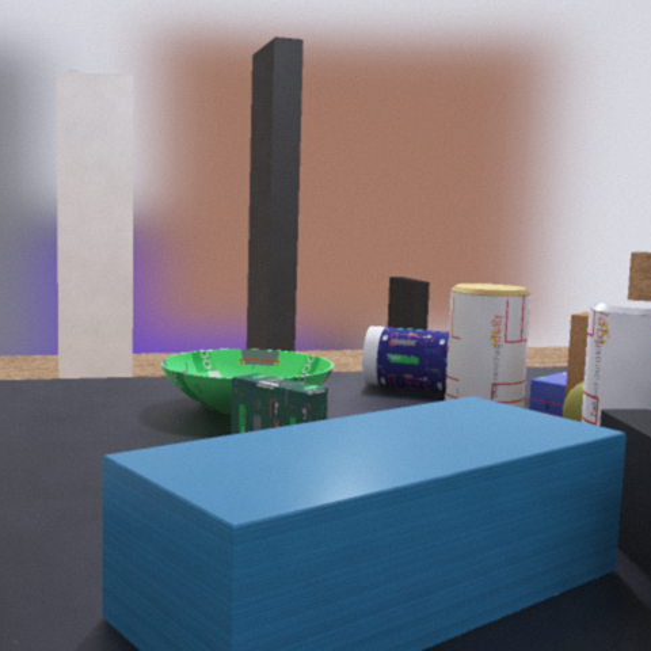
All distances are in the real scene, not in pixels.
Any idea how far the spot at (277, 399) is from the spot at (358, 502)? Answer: 33.7 cm
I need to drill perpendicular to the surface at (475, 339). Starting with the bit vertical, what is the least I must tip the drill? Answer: 90 deg
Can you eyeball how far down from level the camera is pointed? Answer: 7 deg
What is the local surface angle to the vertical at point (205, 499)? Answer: 90 deg
